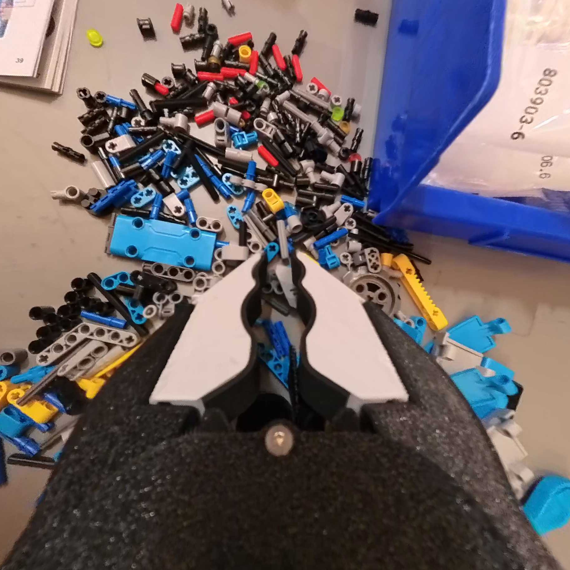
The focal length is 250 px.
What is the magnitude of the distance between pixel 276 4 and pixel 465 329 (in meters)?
0.256

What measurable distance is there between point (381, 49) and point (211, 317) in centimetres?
22.2

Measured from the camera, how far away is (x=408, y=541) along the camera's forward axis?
41 mm

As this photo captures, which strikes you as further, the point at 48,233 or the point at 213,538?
the point at 48,233

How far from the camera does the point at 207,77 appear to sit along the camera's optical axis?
0.155 m

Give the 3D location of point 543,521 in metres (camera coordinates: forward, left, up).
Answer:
(0.163, -0.161, -0.148)

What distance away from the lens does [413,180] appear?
10.1 centimetres

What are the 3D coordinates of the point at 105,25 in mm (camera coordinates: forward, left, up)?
(152, 112, 162)

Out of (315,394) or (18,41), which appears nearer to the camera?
(315,394)

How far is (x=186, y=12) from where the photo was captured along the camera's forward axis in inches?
6.06

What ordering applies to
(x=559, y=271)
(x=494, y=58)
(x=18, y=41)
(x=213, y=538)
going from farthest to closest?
(x=559, y=271) > (x=18, y=41) > (x=494, y=58) > (x=213, y=538)

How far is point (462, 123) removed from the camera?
0.077 meters

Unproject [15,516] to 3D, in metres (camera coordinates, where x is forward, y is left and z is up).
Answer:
(0.135, 0.142, -0.122)

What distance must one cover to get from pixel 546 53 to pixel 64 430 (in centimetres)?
29.2

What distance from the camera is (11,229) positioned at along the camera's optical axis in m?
0.141

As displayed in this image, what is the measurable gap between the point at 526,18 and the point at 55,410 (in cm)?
29.6

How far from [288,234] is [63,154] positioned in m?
0.141

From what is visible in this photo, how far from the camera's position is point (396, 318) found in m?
0.163

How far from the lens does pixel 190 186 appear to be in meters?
0.153

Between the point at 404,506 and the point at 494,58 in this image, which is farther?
the point at 494,58

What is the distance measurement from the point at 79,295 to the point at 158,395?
0.111 metres

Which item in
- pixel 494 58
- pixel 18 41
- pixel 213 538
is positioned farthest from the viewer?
pixel 18 41

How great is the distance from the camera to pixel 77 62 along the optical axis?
0.149 meters
